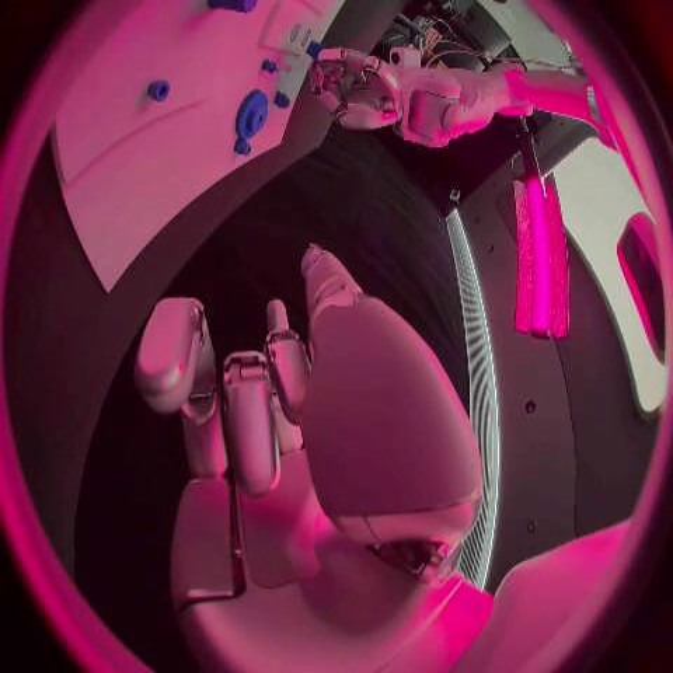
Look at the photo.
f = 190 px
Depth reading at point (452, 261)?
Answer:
Approximately 193 centimeters.
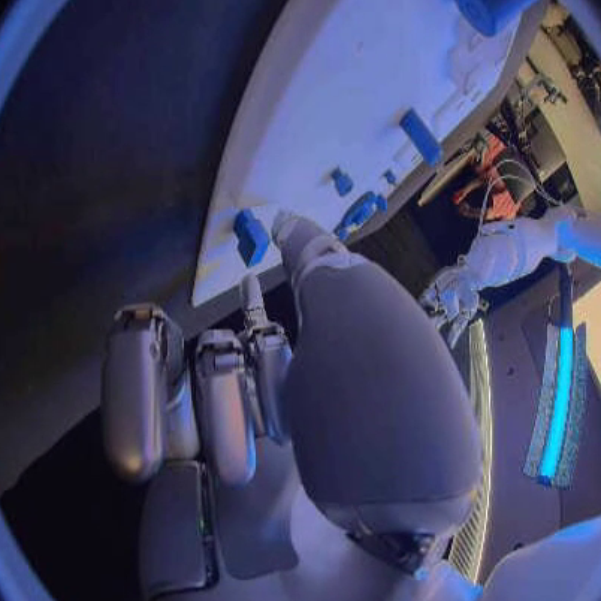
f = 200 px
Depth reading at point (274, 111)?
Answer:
Approximately 7 centimeters.
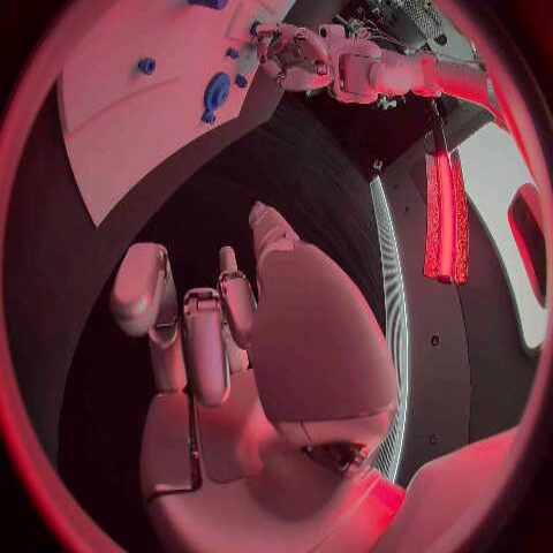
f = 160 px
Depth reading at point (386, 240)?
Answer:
Approximately 171 centimeters.
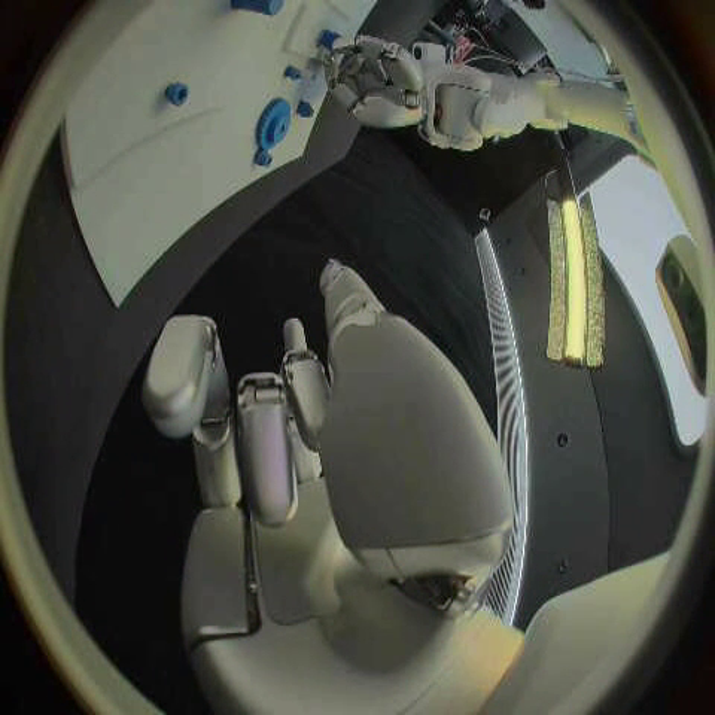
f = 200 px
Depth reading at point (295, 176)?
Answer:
Approximately 39 centimeters.
